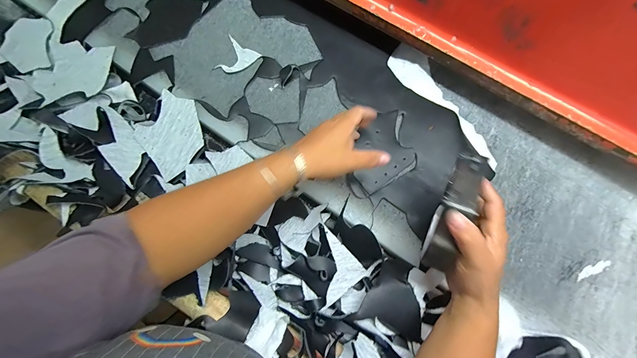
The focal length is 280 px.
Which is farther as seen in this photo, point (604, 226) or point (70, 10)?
point (70, 10)

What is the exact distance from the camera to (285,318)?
0.369 m

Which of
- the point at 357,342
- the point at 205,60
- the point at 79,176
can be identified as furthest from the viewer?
the point at 205,60

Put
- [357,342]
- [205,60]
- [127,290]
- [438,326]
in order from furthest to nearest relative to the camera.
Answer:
[205,60], [357,342], [438,326], [127,290]

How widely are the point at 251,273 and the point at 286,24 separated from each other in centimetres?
43.0

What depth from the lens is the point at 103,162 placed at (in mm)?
423

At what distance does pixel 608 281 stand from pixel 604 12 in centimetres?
36.5

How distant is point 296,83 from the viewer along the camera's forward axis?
47.8cm

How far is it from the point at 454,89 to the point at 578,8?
0.617 feet

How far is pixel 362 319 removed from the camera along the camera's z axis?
1.237 ft

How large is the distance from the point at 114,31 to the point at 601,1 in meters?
0.681

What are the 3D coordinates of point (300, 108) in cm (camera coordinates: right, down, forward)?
(-3.0, -11.7, 46.7)

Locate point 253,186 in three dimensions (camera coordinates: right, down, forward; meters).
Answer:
(-0.072, 0.008, 0.308)

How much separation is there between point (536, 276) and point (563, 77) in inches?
11.06

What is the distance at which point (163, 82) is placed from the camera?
0.463m

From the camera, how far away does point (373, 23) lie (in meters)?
0.446

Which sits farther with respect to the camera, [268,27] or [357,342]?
[268,27]

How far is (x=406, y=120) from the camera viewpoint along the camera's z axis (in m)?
0.462

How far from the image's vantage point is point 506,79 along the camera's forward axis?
40.9cm

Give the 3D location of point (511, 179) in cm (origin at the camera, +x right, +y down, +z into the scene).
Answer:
(30.8, 0.1, 44.6)

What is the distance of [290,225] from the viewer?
42.9 cm

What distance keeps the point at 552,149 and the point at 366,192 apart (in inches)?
12.61
